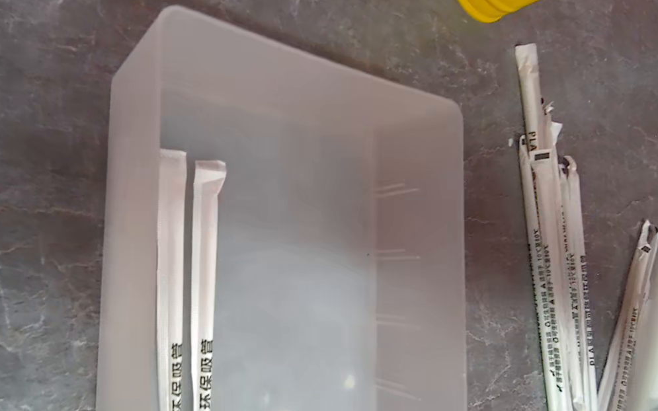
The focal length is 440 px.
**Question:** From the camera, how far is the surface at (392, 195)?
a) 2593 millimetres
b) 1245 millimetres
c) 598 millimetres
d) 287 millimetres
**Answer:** d)

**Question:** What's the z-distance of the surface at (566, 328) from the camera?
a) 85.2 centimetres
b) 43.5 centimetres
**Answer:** b)

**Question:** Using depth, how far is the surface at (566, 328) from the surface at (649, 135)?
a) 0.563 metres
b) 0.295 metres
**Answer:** b)

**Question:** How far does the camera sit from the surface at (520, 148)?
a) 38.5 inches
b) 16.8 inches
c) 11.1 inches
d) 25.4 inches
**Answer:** b)

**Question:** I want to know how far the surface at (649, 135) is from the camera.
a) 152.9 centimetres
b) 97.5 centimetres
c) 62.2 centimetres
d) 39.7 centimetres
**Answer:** c)

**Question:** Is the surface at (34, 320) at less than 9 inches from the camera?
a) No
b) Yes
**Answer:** b)

